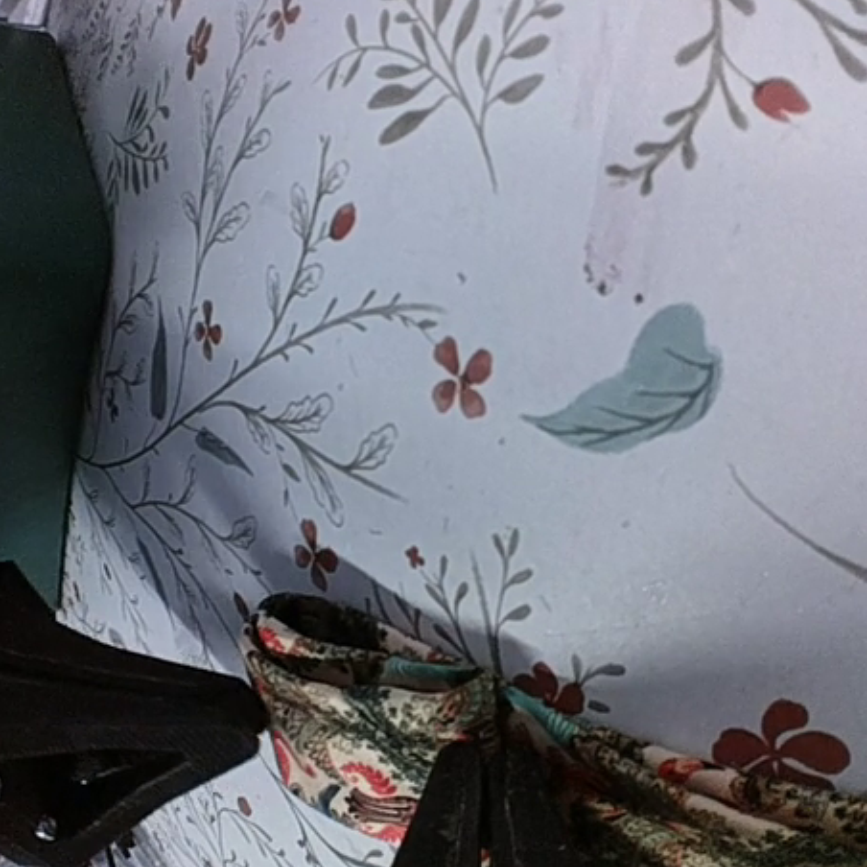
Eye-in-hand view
Query: How far must the fingertips go to be at the fabric at pixel <365, 702> (millimetres)? Roughly is fine. Just the number.
Result: 22
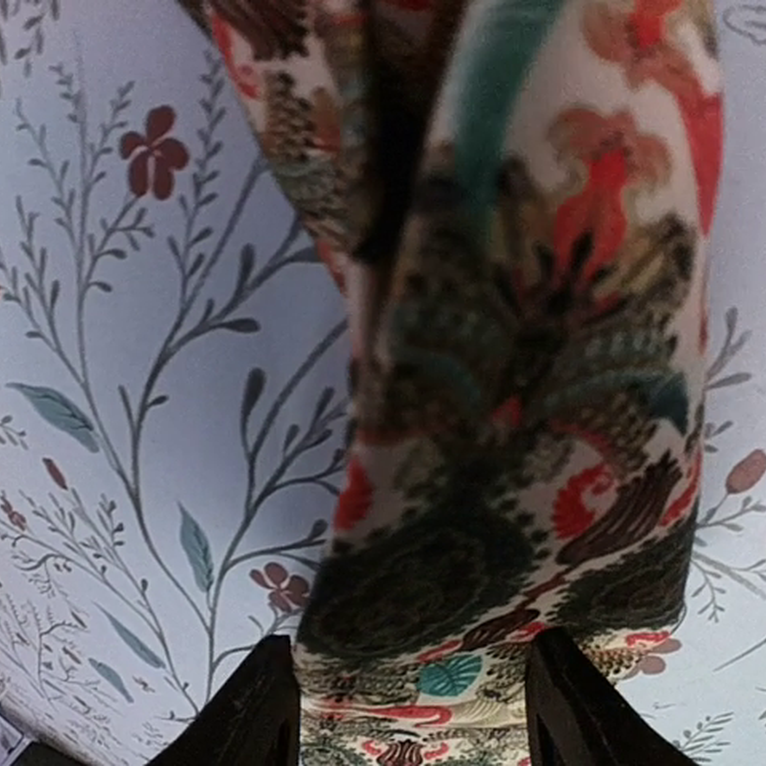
Query: How far must the fingertips go to be at the fabric at pixel <497, 166> (millimetres)? Roughly is fine. Just the number.
Result: 85
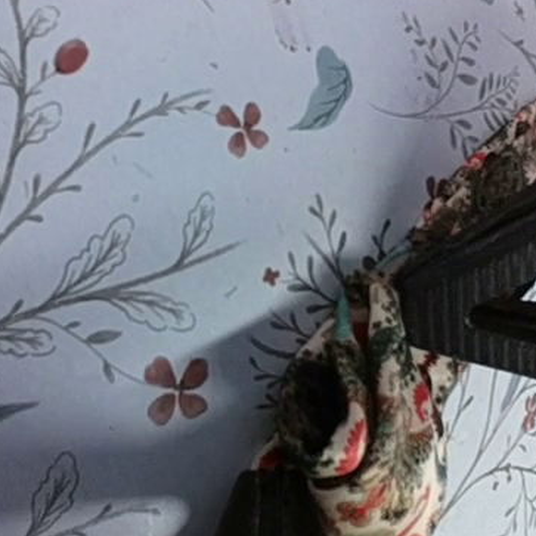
Query: How far must the fingertips go to be at the fabric at pixel <365, 396> (millimetres)? Roughly is fine. Just the number.
Result: 29
